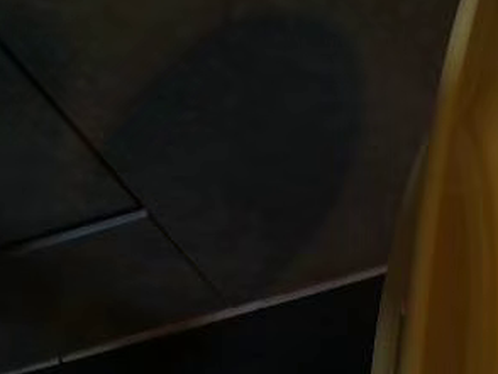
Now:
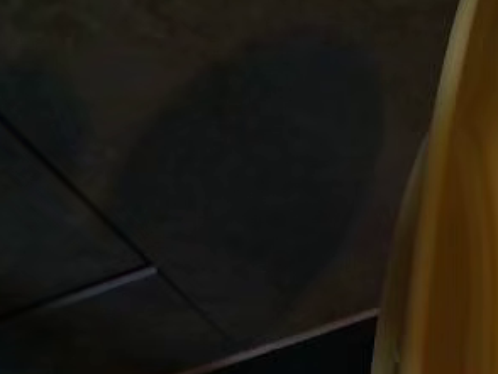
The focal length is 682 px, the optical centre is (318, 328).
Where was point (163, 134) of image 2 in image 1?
[162, 62]
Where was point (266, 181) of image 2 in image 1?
[266, 124]
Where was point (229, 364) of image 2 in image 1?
[215, 321]
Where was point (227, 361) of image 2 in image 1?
[213, 317]
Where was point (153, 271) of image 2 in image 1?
[143, 215]
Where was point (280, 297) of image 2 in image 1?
[271, 251]
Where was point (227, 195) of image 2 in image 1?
[225, 136]
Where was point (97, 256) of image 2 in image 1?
[86, 194]
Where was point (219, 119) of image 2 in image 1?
[222, 50]
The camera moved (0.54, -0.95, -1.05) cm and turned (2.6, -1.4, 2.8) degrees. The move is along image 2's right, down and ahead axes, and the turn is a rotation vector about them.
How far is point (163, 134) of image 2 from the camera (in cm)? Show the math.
In image 1: (162, 62)
Lens distortion: small
Without the rotation = (162, 62) rotated by (-2.6, 1.4, -2.8) degrees = (170, 106)
Shift in y = 106 - 134 = -28 px
Pixels from centre = 106 - 328 = -222 px
Depth = (focal length * move down - pixels from centre * move ahead) / shift = (682 * (-0.95) - (-222) * (-1.05)) / (-28) = (-647.9 - 233.1) / (-28) = -881 / (-28) = 31.5 cm
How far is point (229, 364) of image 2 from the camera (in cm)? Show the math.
In image 1: (215, 321)
Lens distortion: small
Without the rotation = (215, 321) rotated by (-2.6, 1.4, -2.8) degrees = (232, 357)
Shift in y = 357 - 364 = -7 px, too small to triangulate
Depth by eye: about 75.5 cm
